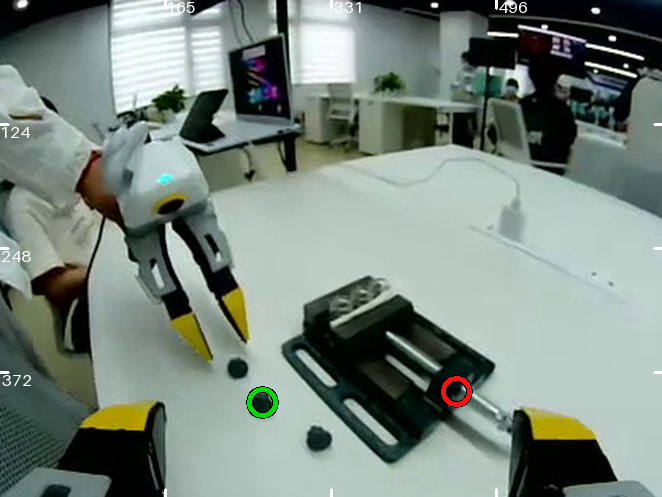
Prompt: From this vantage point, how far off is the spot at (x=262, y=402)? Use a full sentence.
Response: The range from the camera to the spot at (x=262, y=402) is 9.5 inches.

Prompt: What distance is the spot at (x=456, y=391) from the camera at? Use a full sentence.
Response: The z-distance from the camera to the spot at (x=456, y=391) is 8.4 inches.

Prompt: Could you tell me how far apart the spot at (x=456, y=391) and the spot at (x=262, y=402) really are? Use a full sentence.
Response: The real-world distance between the spot at (x=456, y=391) and the spot at (x=262, y=402) is approximately 5.7 inches.

